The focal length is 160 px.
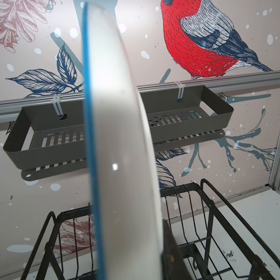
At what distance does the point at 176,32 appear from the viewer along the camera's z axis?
389 millimetres

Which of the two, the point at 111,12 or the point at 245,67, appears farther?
the point at 245,67

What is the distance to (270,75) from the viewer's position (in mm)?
436

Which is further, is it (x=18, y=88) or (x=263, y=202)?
(x=263, y=202)

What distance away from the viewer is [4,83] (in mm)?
341

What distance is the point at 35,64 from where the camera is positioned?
1.129 feet

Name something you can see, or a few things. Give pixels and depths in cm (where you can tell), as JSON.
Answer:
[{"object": "black slotted basket", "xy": [40, 135], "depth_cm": 33.6}, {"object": "black dish rack", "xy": [205, 218]}]

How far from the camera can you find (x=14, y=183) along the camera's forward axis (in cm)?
41.1

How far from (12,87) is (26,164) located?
0.668 feet

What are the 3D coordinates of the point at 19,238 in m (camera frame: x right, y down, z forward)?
(-0.331, 0.253, 0.458)

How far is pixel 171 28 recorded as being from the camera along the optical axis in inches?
15.13

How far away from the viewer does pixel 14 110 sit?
0.308m

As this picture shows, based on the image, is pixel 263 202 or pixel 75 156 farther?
pixel 263 202

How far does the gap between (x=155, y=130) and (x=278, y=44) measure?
0.511 m

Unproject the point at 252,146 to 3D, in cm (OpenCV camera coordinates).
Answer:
(42.8, 2.4, 57.7)

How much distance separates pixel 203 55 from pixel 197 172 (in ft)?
1.161

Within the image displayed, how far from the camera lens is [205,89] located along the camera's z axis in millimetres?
382

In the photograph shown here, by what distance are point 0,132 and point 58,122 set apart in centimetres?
14.3
